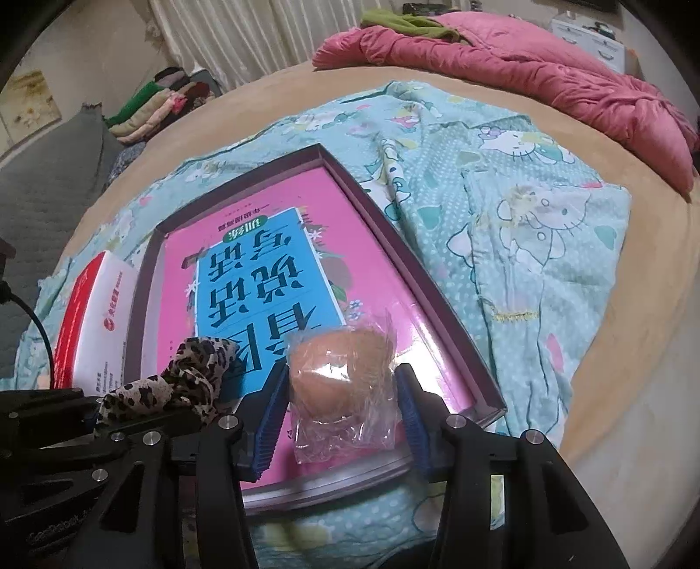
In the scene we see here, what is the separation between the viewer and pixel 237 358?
0.172 meters

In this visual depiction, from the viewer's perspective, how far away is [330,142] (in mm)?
334

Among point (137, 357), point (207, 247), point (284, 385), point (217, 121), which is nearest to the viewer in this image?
point (284, 385)

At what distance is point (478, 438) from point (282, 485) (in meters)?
0.110

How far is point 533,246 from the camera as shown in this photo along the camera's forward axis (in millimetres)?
164

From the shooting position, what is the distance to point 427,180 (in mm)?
228

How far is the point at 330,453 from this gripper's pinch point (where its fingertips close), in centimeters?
4.0

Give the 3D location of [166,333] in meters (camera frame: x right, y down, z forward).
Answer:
(-0.159, 0.030, 0.202)

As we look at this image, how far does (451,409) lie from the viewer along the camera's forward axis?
0.413 feet

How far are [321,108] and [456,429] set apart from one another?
563 millimetres

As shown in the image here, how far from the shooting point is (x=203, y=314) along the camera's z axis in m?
0.202

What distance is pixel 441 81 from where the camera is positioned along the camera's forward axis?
44.2 cm

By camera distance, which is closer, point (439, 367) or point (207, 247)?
point (439, 367)

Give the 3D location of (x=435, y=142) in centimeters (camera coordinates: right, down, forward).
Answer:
(9.9, -17.4, 25.1)

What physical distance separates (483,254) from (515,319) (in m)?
0.052

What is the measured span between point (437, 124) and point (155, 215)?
47.0cm

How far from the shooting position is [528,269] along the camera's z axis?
0.513 ft

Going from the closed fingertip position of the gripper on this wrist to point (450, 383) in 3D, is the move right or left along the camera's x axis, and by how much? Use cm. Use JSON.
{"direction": "right", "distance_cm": 5.6}

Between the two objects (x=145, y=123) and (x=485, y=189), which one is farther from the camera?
(x=145, y=123)

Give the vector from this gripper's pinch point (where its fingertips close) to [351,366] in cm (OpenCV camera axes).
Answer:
(0.1, -0.9, -1.9)

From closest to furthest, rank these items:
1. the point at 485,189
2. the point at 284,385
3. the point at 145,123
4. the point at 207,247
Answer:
the point at 284,385 → the point at 485,189 → the point at 207,247 → the point at 145,123

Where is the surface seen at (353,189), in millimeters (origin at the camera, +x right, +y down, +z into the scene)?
(7, -94, 217)

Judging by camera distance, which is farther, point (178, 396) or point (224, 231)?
point (224, 231)

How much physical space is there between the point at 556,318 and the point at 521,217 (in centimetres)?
8.9

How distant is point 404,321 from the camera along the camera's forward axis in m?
0.161

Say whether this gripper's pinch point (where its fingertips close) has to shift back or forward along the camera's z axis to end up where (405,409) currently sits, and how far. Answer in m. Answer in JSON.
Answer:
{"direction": "back", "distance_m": 0.034}

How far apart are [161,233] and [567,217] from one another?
1.388 feet
